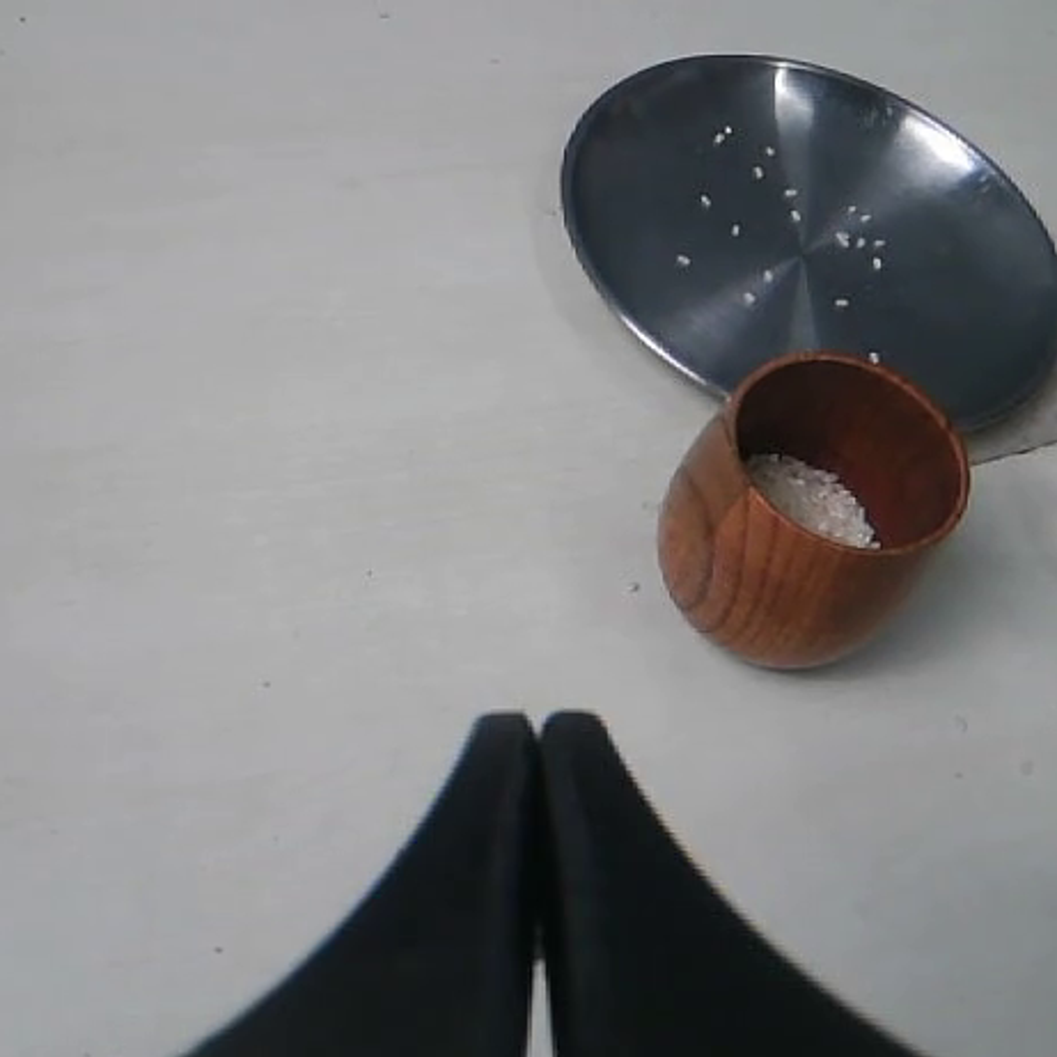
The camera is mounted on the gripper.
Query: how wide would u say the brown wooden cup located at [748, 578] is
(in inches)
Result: 2.7 in
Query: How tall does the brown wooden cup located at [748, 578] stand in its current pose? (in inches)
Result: 3.0 in
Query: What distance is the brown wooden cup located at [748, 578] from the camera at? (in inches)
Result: 11.8 in
